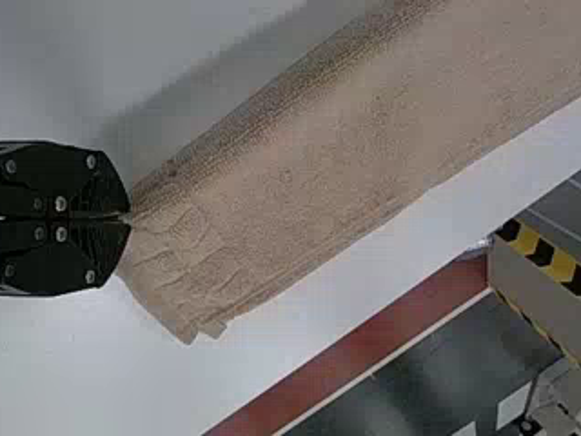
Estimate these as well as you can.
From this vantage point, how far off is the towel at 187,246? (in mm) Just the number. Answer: 246
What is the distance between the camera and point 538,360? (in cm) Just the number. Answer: 484.8
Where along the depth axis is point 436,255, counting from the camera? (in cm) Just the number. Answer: 41.4
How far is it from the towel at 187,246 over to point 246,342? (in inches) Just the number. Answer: 5.8
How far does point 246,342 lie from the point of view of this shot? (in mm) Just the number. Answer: 356
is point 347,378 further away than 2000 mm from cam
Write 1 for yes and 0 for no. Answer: 1
